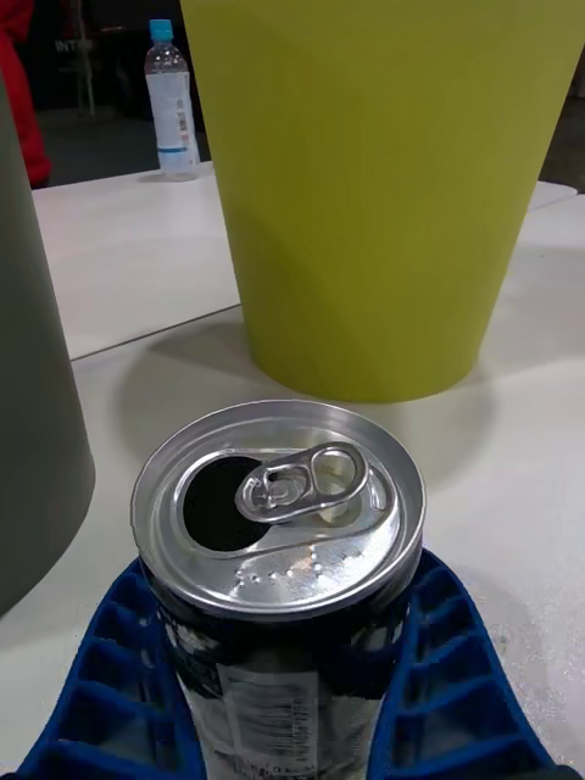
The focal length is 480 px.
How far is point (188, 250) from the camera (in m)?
0.502
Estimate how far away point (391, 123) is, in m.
0.183
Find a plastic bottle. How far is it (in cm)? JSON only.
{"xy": [167, 74], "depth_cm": 70.3}
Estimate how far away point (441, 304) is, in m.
0.241
